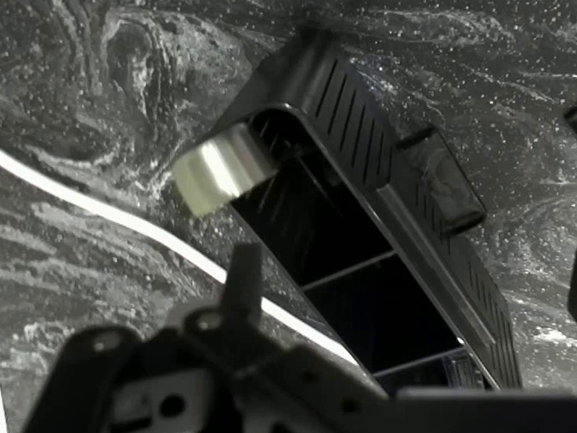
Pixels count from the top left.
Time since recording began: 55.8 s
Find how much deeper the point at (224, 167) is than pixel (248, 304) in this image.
4.5 inches.
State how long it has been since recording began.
55.8 s
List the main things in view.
Slotted black holder, shiny cylindrical object, white cable-like strip, marbled surface, gripper
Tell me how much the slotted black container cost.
Can't tell from the photo
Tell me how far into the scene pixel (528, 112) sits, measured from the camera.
13.3 inches.
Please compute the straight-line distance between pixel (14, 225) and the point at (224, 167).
11.7 inches.
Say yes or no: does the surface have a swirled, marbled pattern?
Yes, the surface has a swirled, marbled pattern.
